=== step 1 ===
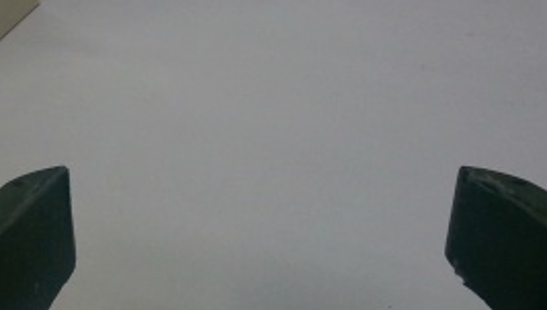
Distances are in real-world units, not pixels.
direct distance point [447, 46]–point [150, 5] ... 0.215 m
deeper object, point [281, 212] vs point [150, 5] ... point [150, 5]
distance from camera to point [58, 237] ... 0.083 m
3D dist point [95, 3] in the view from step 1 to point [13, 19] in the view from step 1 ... 0.063 m
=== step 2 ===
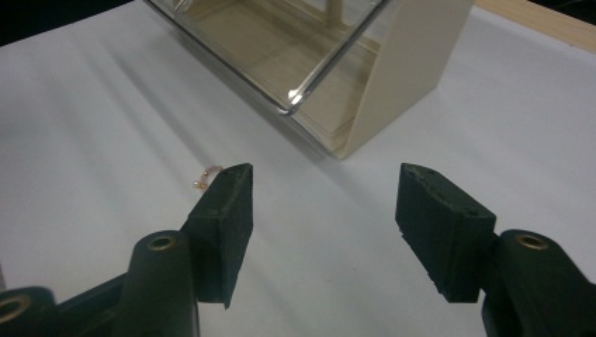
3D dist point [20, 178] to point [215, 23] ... 0.235 m
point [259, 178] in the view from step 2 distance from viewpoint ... 0.225 m
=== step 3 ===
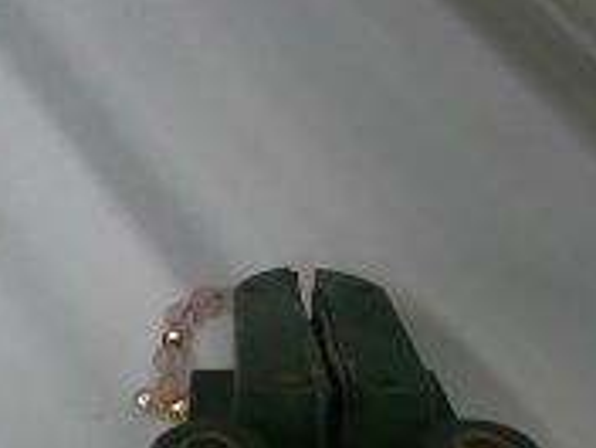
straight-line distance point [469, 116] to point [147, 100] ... 0.052 m
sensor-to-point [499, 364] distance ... 0.109 m
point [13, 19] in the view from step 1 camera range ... 0.313 m
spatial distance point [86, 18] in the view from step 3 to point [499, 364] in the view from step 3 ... 0.089 m
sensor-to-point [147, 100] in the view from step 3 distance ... 0.123 m
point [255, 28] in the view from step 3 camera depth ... 0.126 m
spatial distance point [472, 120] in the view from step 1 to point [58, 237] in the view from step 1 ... 0.234 m
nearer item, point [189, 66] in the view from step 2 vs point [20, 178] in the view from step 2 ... point [20, 178] in the view from step 2
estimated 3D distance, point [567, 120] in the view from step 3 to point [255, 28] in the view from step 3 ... 0.052 m
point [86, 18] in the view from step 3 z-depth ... 0.128 m
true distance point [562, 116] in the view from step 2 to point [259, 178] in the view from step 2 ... 0.251 m
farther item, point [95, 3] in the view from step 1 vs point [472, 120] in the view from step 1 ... point [95, 3] in the view from step 1
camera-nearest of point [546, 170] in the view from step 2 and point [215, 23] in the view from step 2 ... point [546, 170] in the view from step 2
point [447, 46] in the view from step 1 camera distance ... 0.305 m
